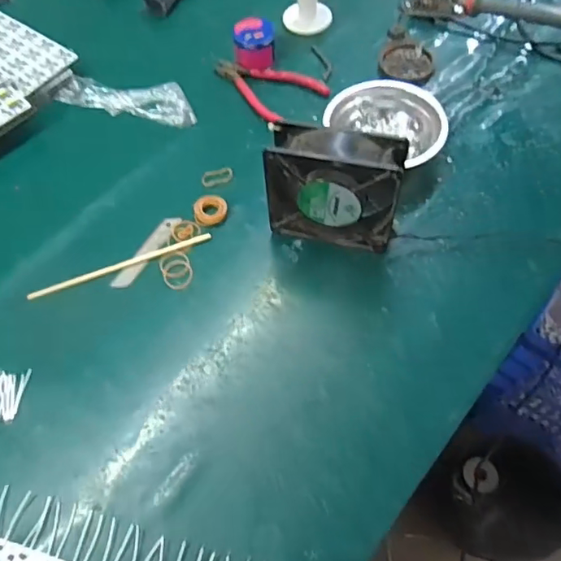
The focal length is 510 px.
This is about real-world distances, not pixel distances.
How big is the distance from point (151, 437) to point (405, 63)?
0.529 m

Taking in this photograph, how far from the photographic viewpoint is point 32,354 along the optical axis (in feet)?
1.569

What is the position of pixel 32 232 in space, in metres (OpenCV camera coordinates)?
(-0.269, -0.051, 0.544)

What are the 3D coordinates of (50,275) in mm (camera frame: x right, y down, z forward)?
(-240, -5, 522)

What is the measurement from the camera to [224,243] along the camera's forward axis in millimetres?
532

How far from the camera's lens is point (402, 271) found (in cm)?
51.1

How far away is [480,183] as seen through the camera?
0.559m

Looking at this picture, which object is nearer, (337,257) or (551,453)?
(337,257)

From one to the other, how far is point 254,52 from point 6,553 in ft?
1.916

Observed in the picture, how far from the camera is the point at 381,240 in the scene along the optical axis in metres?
0.503

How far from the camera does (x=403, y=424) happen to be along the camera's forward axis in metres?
0.424

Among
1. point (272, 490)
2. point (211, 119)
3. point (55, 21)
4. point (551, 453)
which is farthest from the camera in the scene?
point (551, 453)

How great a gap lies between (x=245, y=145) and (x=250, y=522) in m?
0.397

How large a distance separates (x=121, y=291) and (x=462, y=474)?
0.775 m

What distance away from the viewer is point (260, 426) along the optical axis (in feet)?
1.432

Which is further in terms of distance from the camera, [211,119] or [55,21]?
[55,21]

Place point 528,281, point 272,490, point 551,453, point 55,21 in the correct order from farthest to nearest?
point 551,453 > point 55,21 > point 528,281 > point 272,490

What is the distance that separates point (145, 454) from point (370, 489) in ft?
0.611

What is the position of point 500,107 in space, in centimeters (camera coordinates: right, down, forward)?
(25.4, -20.0, 60.9)

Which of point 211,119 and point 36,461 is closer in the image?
point 36,461

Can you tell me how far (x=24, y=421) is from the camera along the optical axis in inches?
17.56

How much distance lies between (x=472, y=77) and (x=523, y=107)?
0.237 ft

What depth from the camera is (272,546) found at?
1.264 ft
